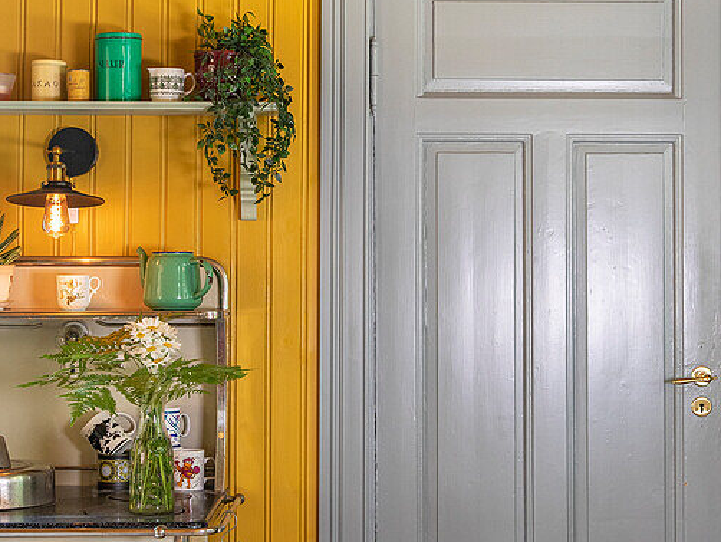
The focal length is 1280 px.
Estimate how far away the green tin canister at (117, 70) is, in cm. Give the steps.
Edges: (117, 31), (117, 100)
True size ≈ 16.5 cm
Size in the image = 100 − 31 = 69 px
Distance from the camera = focal length × true size ÷ size in the image = 1280 × 16.5 ÷ 69 = 306.1 cm
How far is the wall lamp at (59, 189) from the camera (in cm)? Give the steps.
Edges: (82, 128), (22, 206)
True size ≈ 23.6 cm
Size in the image = √((82 − 22)² + (206 − 128)²) = 98 px
Distance from the camera = focal length × true size ÷ size in the image = 1280 × 23.6 ÷ 98 = 308.2 cm
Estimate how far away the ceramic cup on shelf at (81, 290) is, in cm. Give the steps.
Edges: (56, 284), (101, 284)
True size ≈ 11.0 cm
Size in the image = 101 − 56 = 45 px
Distance from the camera = focal length × true size ÷ size in the image = 1280 × 11.0 ÷ 45 = 312.9 cm
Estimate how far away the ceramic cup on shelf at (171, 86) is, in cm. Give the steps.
Edges: (149, 84), (195, 84)
True size ≈ 11.1 cm
Size in the image = 195 − 149 = 46 px
Distance from the camera = focal length × true size ÷ size in the image = 1280 × 11.1 ÷ 46 = 308.9 cm
